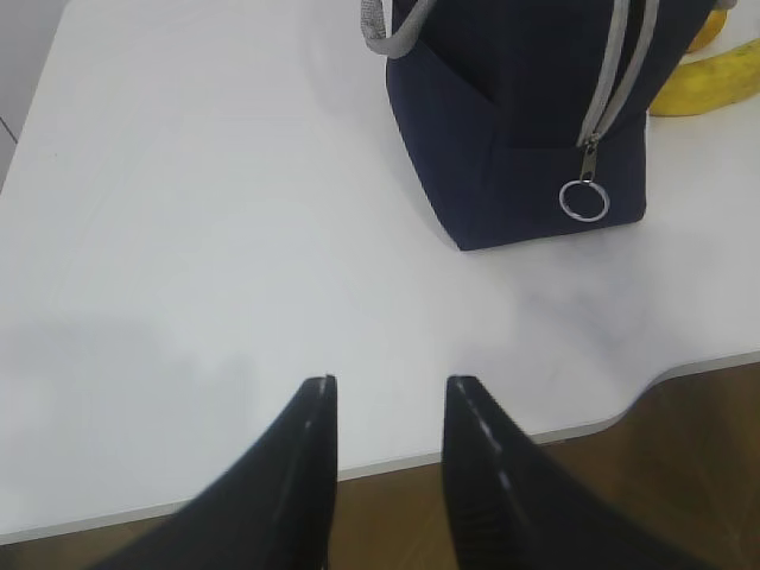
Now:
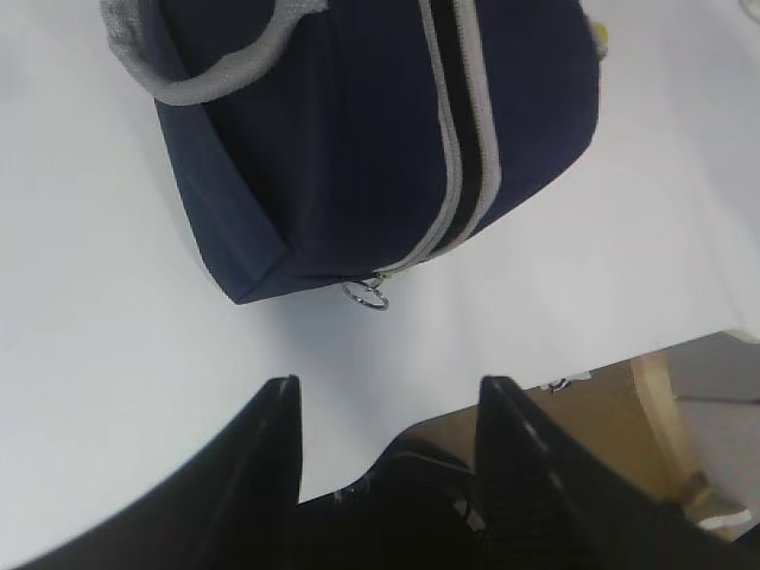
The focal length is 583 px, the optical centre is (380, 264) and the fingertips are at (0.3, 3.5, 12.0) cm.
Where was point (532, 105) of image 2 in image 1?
out of view
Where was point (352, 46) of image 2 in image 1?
out of view
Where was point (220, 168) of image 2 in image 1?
[439, 79]
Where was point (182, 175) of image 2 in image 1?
[410, 133]
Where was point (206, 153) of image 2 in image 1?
[428, 83]
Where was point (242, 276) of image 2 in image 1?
[467, 193]
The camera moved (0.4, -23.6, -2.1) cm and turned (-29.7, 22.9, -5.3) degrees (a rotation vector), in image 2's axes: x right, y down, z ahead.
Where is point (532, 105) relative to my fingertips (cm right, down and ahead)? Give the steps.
In image 1: out of view, so can't triangulate
Depth by eye ~ 22.5 cm
Right of the camera = (x - centre x) * depth / focal length = (532 - 380) * 22.5 / 583 = 5.9 cm
Down from the camera = (y - centre y) * depth / focal length = (105 - 264) * 22.5 / 583 = -6.1 cm
From the fingertips = (right, down, depth) - fingertips = (5.9, -6.1, 22.5) - (0.3, 3.5, 12.0) = (5.6, -9.6, 10.5) cm
Between the fingers? no
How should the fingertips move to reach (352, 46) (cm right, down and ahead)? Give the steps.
In image 1: out of view, so can't triangulate
Depth by eye ~ 19.7 cm
Right of the camera = (x - centre x) * depth / focal length = (352 - 380) * 19.7 / 583 = -0.9 cm
Down from the camera = (y - centre y) * depth / focal length = (46 - 264) * 19.7 / 583 = -7.4 cm
From the fingertips = (right, down, depth) - fingertips = (-0.9, -7.4, 19.7) - (0.3, 3.5, 12.0) = (-1.2, -10.9, 7.7) cm
Between the fingers? no
